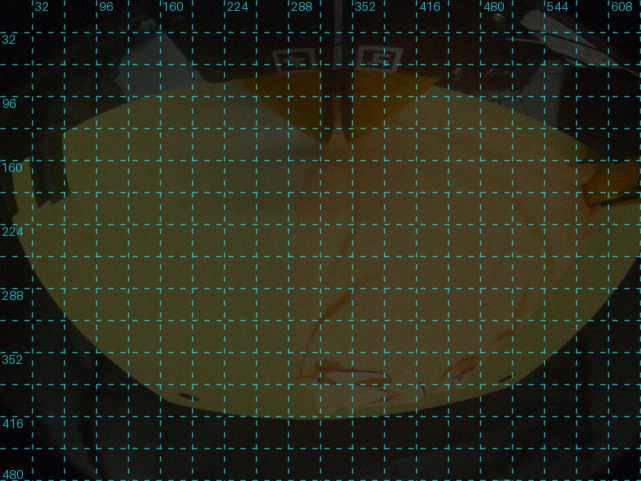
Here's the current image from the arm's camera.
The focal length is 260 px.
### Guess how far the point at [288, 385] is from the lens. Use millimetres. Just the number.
350

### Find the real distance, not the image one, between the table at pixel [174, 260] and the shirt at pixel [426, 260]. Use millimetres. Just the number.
217

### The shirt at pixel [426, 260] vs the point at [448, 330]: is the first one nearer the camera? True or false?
True

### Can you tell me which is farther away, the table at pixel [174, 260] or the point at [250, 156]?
table at pixel [174, 260]

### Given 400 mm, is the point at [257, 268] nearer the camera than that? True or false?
True

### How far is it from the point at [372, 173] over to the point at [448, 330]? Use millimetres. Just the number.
232

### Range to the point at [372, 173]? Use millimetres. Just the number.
156

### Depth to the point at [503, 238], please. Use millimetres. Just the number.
183

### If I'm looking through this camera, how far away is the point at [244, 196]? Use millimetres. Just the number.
166

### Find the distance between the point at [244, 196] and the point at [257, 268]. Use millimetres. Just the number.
70

